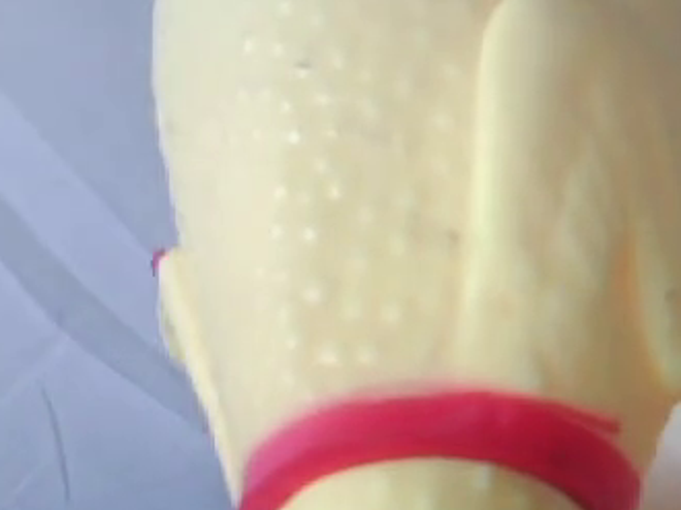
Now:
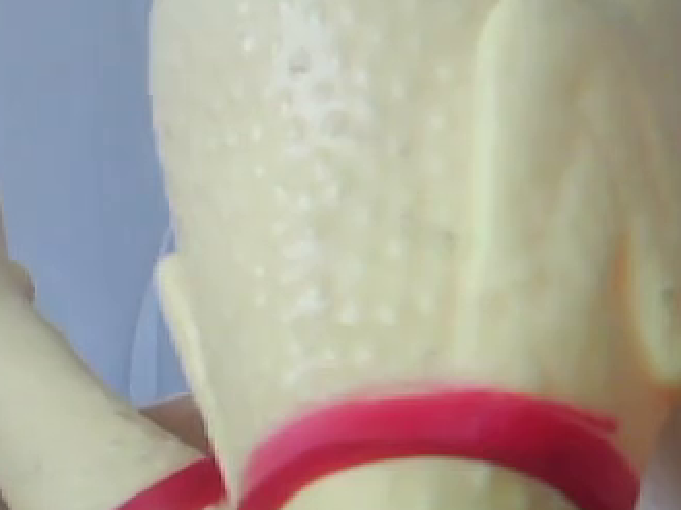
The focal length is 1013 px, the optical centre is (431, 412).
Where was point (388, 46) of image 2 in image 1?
moved
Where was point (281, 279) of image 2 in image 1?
moved
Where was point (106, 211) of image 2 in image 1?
hidden
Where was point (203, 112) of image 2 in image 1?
moved
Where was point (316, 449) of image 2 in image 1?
moved
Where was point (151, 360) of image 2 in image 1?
hidden
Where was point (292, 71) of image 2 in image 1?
moved
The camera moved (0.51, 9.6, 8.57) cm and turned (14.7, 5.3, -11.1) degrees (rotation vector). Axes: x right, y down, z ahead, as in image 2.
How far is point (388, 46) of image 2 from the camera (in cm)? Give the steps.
Match in image 1: it moved, so can't triangulate
Estimated depth ≈ 9.4 cm
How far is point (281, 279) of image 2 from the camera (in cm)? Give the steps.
Match in image 1: it moved, so can't triangulate
Estimated depth ≈ 9.7 cm
